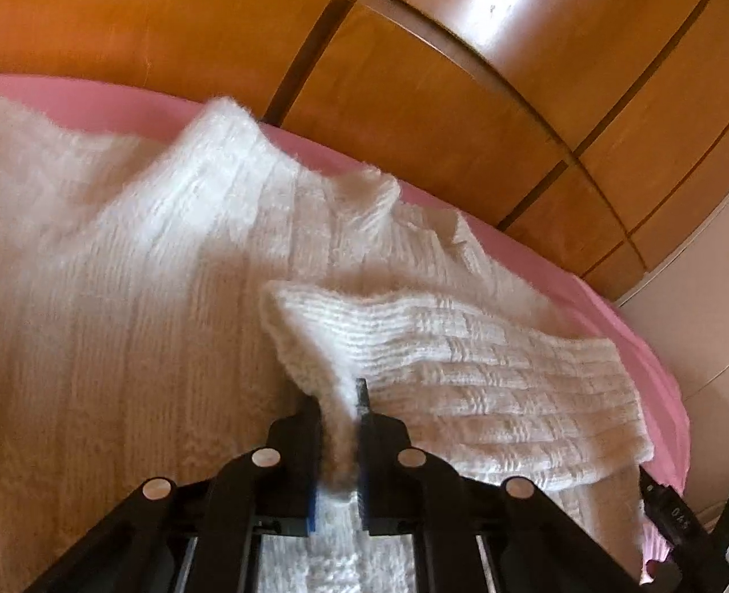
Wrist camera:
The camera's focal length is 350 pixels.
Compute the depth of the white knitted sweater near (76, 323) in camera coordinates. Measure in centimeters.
8.4 cm
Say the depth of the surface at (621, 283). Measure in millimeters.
830 mm
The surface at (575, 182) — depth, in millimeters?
471 mm
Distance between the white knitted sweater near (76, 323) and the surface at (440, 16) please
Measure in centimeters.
35.8 cm
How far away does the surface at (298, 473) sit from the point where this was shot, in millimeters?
73 mm
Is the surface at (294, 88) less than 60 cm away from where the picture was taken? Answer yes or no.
yes
